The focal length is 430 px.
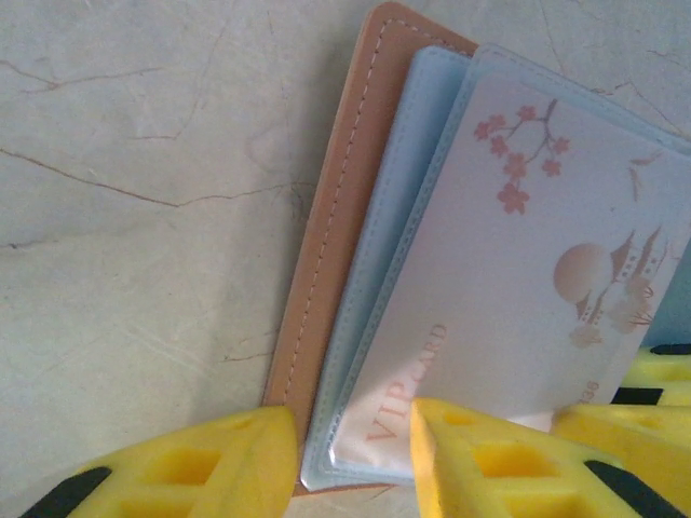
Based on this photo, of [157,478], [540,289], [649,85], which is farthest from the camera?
[649,85]

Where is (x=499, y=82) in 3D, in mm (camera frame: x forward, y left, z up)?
(73, -28, 31)

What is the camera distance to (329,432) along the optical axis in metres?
0.090

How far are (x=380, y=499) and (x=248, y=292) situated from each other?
0.063 meters

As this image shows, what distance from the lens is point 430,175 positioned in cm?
7.7

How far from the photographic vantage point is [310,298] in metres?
0.084

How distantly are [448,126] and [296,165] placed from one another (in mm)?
31

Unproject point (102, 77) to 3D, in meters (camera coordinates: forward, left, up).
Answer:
(0.068, 0.038, 0.030)

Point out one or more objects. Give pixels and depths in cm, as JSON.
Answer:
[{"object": "credit card", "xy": [519, 290], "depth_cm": 8.6}, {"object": "tan card holder", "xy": [323, 248], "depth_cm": 8.2}]

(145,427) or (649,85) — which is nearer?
(145,427)

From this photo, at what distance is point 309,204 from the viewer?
89mm

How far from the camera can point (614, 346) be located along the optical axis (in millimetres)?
95

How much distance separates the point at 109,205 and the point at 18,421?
3.8 cm

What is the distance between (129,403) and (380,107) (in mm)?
70

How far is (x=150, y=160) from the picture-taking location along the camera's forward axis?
0.073 m

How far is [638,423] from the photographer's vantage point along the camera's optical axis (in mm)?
78

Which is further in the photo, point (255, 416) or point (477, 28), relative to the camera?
point (477, 28)

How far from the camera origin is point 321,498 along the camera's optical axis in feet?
0.318
